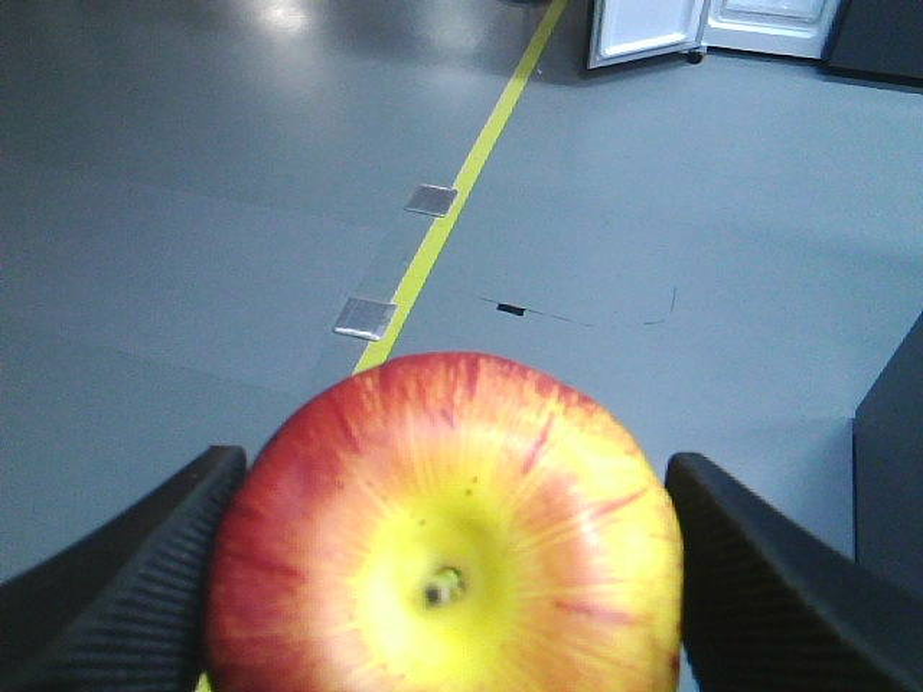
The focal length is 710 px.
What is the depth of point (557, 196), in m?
1.894
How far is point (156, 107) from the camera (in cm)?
230.1
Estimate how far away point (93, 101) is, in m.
2.354
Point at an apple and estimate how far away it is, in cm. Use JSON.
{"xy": [450, 526], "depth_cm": 10.5}
